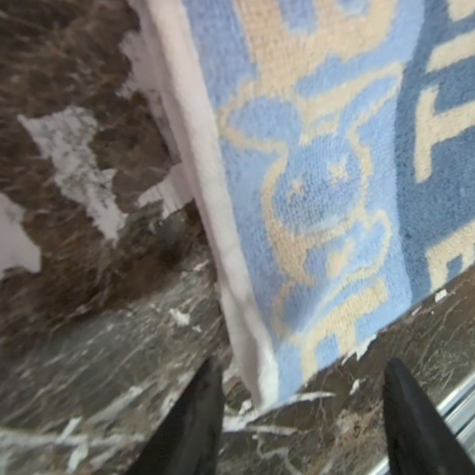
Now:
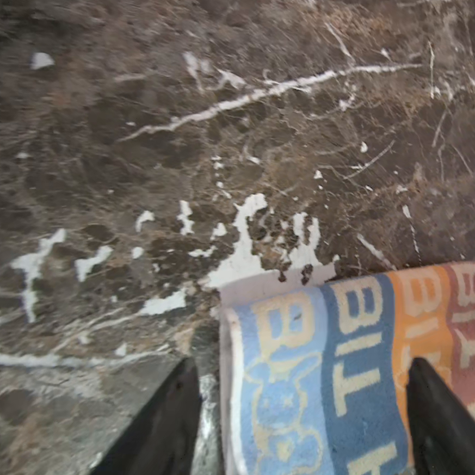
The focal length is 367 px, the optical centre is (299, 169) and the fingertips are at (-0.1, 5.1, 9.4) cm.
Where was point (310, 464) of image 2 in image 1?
[369, 265]
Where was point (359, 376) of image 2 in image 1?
[459, 110]
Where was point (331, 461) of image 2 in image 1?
[401, 253]
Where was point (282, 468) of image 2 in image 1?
[328, 288]
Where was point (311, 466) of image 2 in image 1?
[371, 266]
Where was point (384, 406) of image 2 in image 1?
out of view
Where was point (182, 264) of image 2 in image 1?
out of view
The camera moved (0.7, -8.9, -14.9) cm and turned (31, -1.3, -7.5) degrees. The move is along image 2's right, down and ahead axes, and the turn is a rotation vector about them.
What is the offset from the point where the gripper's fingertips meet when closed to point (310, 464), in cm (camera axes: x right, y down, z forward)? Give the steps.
Same point in image 1: (369, 265)
Lens distortion: small, but non-square pixels can throw off triangulation
Estimated depth ≈ 23.9 cm
Right of the camera ≈ 0.7 cm
Down from the camera ≈ 18.0 cm
From the fingertips = (right, down, depth) - fingertips = (0.7, 18.0, 23.9) - (-0.1, 5.1, 9.4) = (0.8, 12.9, 14.5) cm
If I closed now, would that point be between the fingertips? no
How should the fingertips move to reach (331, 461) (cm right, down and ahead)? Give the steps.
Same point in image 1: (401, 253)
Lens distortion: small
Corrected for the turn = (401, 253) rotated by (-31, 1.3, 7.5) degrees = (417, 545)
Disparity in x = 417 - 331 = 86 px
Pixels from centre = 417 - 299 = 118 px
Depth = (focal length × move right - pixels from centre × move ahead) / disparity = (367 × 0.7 - 118 × (-14.9)) / 86 = (256.9 - (-1758.2)) / 86 = 2015.1 / 86 = 23.4 cm
Right of the camera ≈ 2.0 cm
Down from the camera ≈ 17.4 cm
From the fingertips = (right, down, depth) - fingertips = (2.0, 17.4, 23.4) - (-0.1, 5.1, 9.4) = (2.1, 12.3, 14.0) cm
If I closed now, would that point be between the fingertips? no
